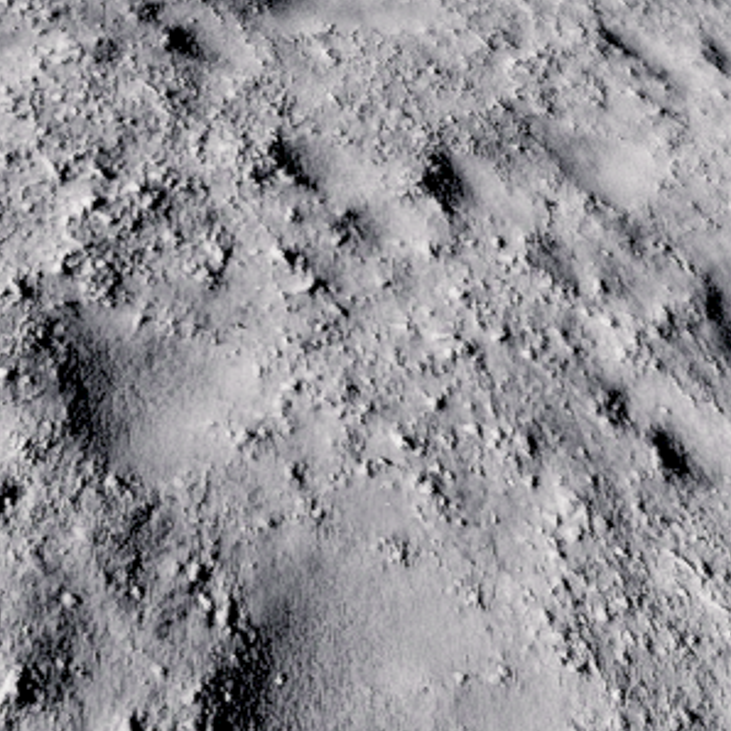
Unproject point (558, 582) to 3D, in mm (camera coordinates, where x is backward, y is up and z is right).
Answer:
(-3556, -998, 852)

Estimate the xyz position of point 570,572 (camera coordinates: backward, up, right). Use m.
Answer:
(-3.62, -0.97, 0.92)

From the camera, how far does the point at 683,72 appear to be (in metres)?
7.75

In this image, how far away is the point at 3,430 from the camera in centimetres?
311

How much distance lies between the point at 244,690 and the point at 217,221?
265 centimetres

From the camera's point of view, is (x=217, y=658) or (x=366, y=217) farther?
(x=366, y=217)

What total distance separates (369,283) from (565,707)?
2438 millimetres

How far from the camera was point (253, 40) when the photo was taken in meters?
5.92

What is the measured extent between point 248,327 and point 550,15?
207 inches

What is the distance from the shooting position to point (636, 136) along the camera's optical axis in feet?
22.0

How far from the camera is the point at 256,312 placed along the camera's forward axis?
13.4 ft

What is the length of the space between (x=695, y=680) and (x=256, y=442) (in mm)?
2184

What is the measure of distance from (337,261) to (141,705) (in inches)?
108

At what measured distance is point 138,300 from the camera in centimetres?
386

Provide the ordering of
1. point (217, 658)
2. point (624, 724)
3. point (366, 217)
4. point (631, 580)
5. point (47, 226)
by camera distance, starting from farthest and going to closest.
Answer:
point (366, 217)
point (47, 226)
point (631, 580)
point (624, 724)
point (217, 658)

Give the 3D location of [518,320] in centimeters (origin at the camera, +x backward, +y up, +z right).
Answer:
(-475, 22, 85)

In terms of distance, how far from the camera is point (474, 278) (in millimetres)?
4878

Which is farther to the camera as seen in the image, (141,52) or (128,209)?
(141,52)

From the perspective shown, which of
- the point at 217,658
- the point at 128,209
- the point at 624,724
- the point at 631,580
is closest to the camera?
the point at 217,658

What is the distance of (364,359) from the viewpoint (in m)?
4.11

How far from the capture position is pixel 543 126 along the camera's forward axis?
6.41 m

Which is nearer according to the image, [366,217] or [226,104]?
[366,217]

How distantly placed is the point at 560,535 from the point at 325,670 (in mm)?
1415
